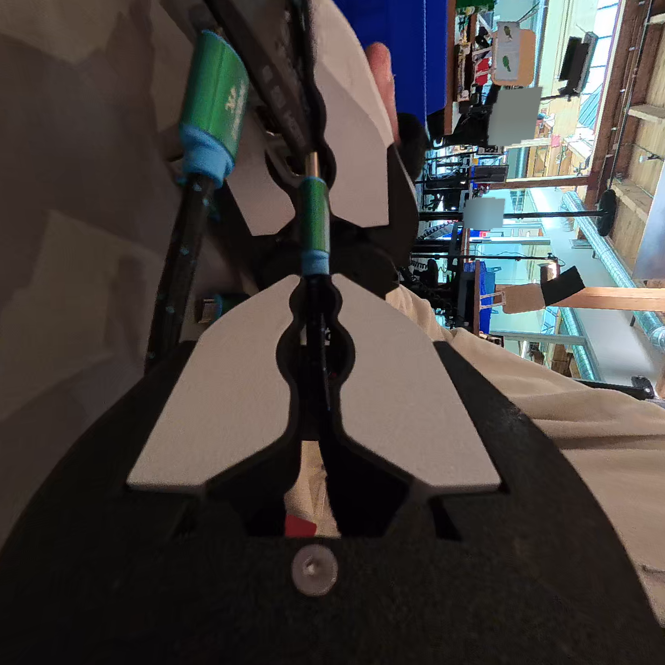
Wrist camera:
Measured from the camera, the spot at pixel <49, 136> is 4.8 inches away.
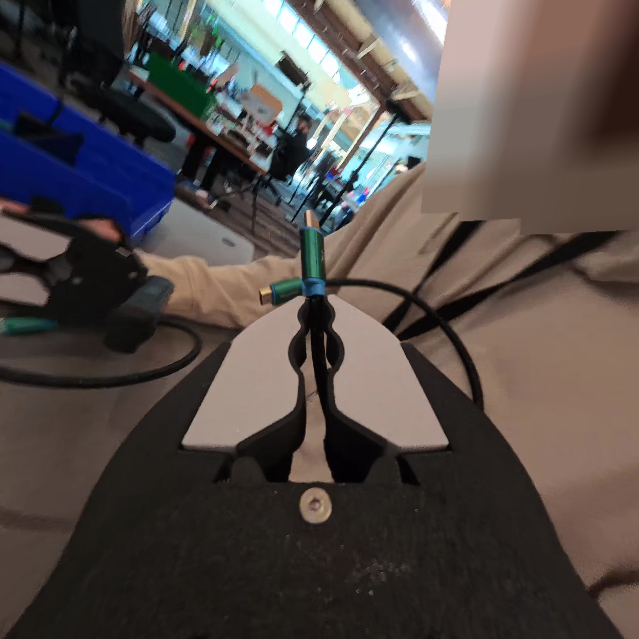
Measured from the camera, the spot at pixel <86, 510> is 2.0 inches away.
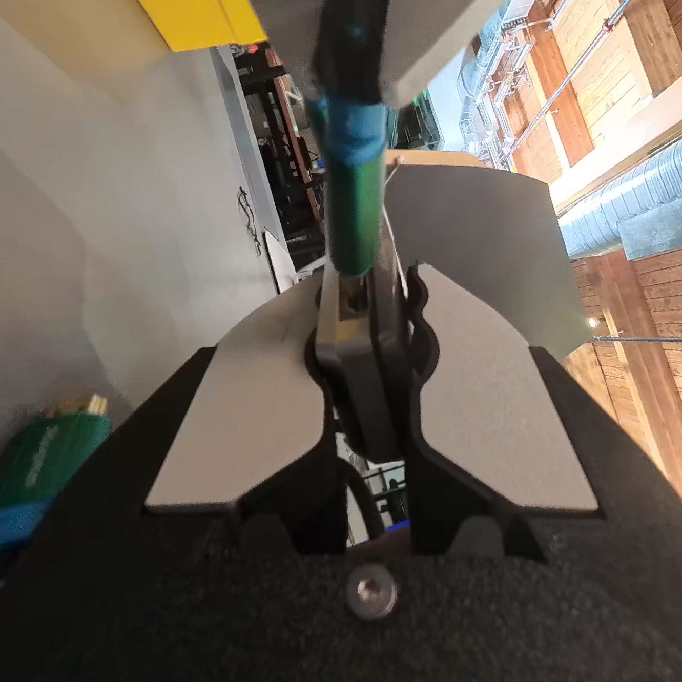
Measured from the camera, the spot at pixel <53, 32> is 6.4 inches away.
